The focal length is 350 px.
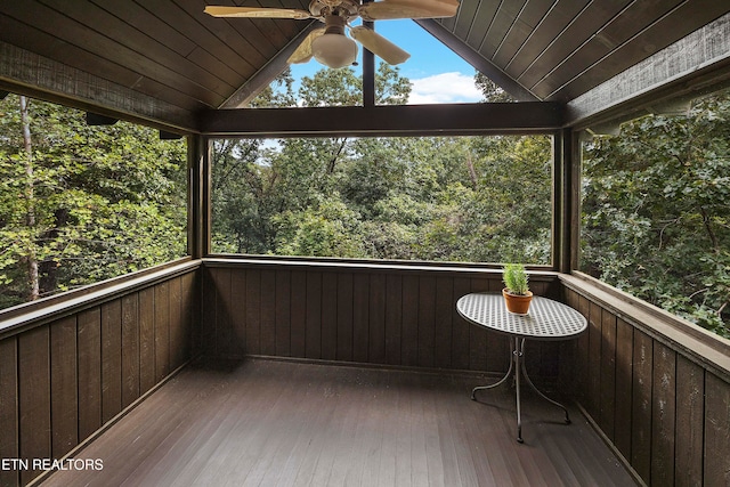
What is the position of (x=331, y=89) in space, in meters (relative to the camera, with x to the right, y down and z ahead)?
(-0.32, -1.48, 3.36)

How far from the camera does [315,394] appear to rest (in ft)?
8.44

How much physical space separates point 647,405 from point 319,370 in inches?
85.7

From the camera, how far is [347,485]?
1.72 meters

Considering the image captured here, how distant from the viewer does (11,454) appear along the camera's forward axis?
1.59 meters

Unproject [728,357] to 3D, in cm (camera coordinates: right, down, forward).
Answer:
(137, 43, 132)

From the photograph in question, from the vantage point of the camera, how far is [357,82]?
11.1 feet

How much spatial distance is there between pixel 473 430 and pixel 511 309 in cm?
78

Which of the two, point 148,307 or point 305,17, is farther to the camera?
point 148,307

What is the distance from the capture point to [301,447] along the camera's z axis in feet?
6.52

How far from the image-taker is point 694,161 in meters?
1.49

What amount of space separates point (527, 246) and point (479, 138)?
1.16 metres

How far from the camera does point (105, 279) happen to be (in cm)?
226

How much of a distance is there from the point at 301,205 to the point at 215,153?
3.30 feet

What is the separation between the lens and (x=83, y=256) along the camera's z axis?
2334 mm

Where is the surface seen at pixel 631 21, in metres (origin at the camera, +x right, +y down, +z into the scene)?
(1.21, -1.01, 1.59)

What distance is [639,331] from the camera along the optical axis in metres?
1.78

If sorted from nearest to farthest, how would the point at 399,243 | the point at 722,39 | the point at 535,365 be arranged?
the point at 722,39, the point at 535,365, the point at 399,243

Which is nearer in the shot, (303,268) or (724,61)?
(724,61)

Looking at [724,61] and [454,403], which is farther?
[454,403]

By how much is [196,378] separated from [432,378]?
1.89 metres

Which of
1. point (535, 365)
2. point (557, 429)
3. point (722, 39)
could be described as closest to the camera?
point (722, 39)

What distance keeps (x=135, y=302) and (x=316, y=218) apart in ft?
5.57
